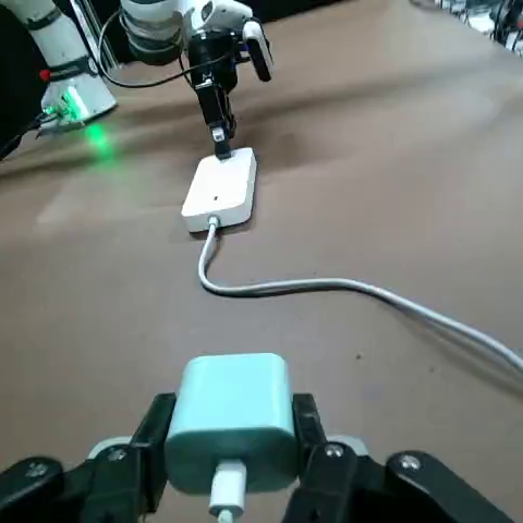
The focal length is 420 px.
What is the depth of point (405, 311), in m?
0.366
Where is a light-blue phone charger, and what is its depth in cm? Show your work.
Position in the image: (231, 440)
Edge pixels: (166, 440), (293, 434)
Span in the image = √((293 − 166)² + (440 − 434)²) = 127 px
Real span ≈ 3.7 cm
Depth = focal length × real span / span in the image = 420 × 3.7 / 127 = 12.2 cm
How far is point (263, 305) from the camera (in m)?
0.418
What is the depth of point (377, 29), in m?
1.172
